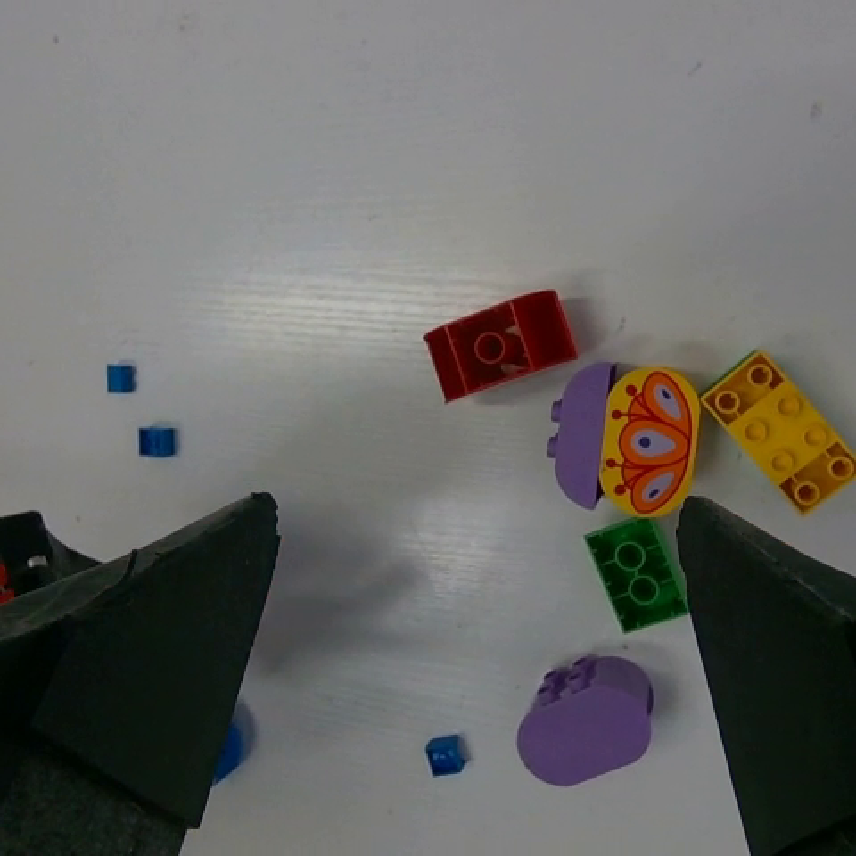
I need the approach-axis distance from the fingertips to the red block seen at 518,337. Reply in plain English.

13.8 centimeters forward.

if the hand moves 5 centimeters straight ahead, does it still fall short of the green block seen at 646,587
True or false?

true

Is the purple rounded lego seen at 585,730 left or right of the gripper, and by how much? Reply in plain English.

Maybe 4.4 centimeters to the right.

